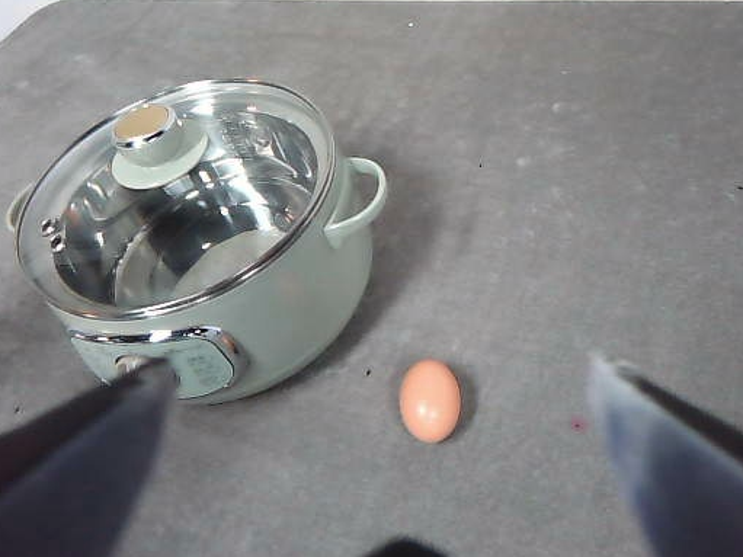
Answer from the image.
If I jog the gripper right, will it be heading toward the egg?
Yes
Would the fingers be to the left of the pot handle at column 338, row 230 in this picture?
No
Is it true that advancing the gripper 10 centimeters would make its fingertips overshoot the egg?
No
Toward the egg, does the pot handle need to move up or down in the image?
Down
